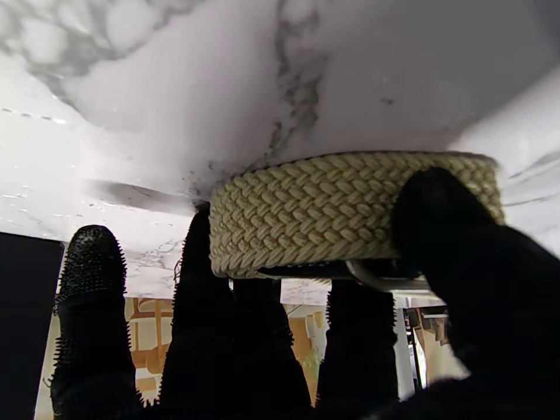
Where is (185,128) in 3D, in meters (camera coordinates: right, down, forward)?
(-0.025, -0.022, 0.084)

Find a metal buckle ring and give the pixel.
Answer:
(382, 280)

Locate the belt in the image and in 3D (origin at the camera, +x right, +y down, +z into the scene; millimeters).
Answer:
(318,210), at (10, 0, 89)

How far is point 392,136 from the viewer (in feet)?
0.299

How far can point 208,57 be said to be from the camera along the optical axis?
63 millimetres

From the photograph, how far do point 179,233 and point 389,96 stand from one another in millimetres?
133

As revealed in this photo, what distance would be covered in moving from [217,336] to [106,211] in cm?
7.9

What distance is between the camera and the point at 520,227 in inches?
7.42

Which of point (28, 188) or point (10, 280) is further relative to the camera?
point (10, 280)

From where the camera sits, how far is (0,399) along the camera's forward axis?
0.145m

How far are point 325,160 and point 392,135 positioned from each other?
0.019 m

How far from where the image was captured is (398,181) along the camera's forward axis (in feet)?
0.296

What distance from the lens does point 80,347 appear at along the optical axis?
0.315ft

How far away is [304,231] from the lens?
89mm

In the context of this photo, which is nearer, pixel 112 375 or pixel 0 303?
pixel 112 375

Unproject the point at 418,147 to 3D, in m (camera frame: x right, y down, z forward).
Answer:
(0.041, -0.018, 0.097)

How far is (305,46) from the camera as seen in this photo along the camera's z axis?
0.204 feet

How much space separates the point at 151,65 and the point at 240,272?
64mm

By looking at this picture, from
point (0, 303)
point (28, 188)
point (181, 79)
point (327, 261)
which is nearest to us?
point (181, 79)
